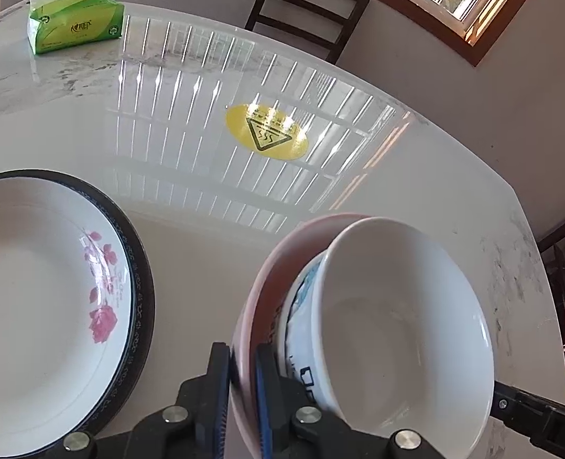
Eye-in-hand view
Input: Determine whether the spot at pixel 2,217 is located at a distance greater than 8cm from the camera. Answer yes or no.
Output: Yes.
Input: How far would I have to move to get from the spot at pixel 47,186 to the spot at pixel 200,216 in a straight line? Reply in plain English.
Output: Looks like 12.2cm.
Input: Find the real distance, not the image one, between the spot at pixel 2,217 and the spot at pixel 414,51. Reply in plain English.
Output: I get 129.3cm.
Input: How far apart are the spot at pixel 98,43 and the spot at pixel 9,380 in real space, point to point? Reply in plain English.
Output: Approximately 43.9cm.
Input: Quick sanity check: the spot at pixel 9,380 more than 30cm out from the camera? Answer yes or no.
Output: No.
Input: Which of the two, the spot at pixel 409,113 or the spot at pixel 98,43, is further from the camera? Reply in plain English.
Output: The spot at pixel 409,113, I'd say.
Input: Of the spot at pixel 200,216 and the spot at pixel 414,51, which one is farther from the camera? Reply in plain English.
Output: The spot at pixel 414,51, by depth.
